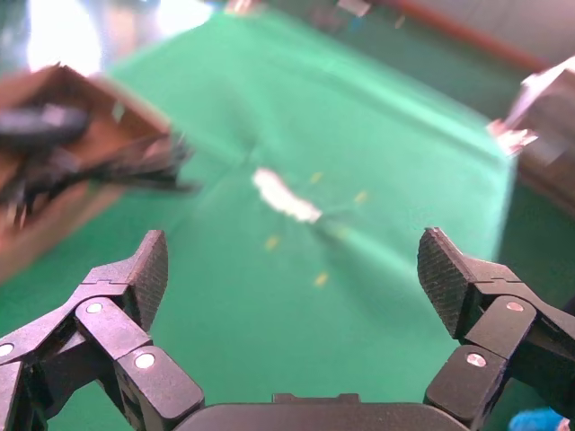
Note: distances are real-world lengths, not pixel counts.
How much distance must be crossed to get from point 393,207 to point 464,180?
15.2 centimetres

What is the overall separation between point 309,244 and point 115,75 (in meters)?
0.376

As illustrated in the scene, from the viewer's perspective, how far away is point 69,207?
368mm

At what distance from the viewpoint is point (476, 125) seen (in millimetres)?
713

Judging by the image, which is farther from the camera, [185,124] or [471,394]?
[185,124]

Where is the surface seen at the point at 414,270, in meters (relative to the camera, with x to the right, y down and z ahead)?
(0.152, 0.067, 0.476)

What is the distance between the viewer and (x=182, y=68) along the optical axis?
600 millimetres

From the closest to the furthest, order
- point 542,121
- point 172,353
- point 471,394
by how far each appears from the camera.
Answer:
1. point 471,394
2. point 172,353
3. point 542,121

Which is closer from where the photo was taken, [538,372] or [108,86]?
[538,372]

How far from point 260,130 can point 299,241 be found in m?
0.188

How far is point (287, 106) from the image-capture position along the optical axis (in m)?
0.608

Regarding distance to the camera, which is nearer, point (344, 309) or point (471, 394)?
point (471, 394)

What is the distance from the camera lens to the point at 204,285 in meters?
0.393

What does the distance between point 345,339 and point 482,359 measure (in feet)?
1.076

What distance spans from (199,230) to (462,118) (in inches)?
21.13

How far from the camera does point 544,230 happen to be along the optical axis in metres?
1.866

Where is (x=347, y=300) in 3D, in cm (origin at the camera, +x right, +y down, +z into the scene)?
(6.4, 9.2, 42.7)

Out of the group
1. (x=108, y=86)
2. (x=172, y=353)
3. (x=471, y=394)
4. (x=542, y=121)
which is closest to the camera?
(x=471, y=394)

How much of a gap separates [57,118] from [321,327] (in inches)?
14.97

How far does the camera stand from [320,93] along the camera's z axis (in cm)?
65.0

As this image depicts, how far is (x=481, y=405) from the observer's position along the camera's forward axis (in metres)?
0.074

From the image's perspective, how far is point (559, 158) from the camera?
186.4 centimetres

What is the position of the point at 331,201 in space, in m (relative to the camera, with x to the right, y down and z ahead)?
(0.057, -0.018, 0.509)
